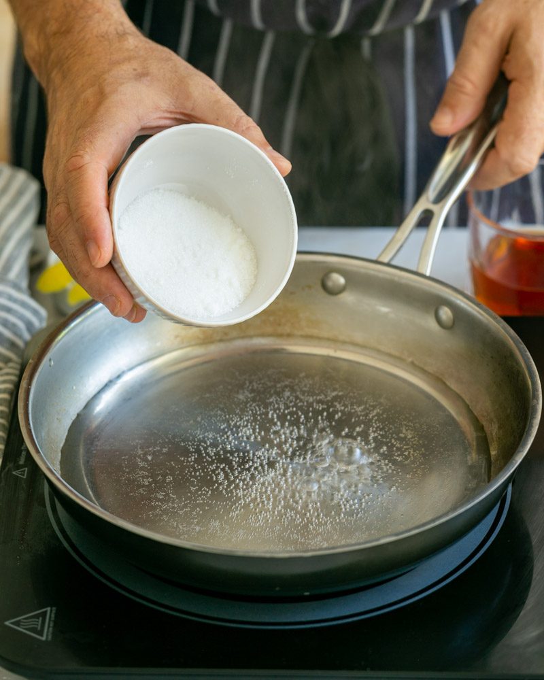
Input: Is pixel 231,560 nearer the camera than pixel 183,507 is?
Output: Yes.
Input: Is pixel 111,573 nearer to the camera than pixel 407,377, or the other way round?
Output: Pixel 111,573.
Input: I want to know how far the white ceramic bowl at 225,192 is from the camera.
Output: Approx. 60.4 centimeters.
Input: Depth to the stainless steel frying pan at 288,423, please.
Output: Approx. 62.2 centimeters.
